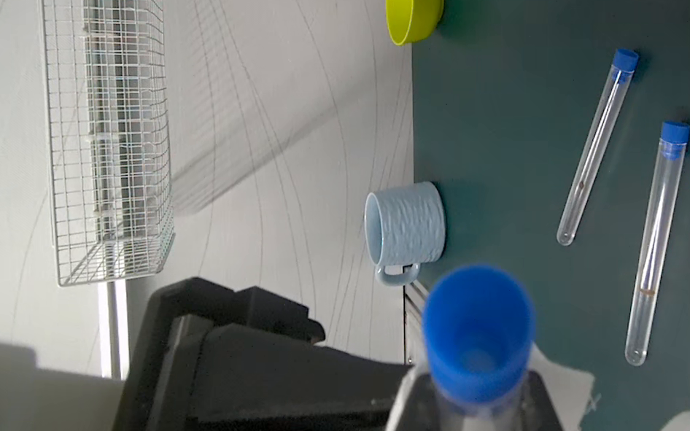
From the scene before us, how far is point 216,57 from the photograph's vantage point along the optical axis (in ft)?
2.30

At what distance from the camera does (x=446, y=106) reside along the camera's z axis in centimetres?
59.9

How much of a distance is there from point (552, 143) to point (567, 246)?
81mm

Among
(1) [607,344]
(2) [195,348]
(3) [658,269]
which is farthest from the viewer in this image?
(1) [607,344]

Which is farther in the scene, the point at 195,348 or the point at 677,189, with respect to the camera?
the point at 677,189

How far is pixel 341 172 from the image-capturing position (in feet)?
2.49

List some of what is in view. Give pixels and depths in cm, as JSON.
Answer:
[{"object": "pale blue mug", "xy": [405, 228], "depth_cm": 62.9}, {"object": "test tube", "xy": [596, 149], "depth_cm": 33.2}]

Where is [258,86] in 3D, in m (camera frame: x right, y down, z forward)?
(-0.115, -0.171, 0.715)

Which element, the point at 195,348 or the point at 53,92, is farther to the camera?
the point at 53,92

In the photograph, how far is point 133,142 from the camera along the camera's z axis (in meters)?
0.69

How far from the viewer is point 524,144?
0.43 metres

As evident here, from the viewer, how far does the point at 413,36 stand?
1.921ft

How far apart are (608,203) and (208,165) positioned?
546mm

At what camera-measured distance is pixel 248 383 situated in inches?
5.07

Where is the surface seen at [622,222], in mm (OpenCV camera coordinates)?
(194, 7, 316)

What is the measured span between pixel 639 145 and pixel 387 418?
0.852 ft

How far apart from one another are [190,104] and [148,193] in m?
0.12

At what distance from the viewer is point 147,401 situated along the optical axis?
0.458ft
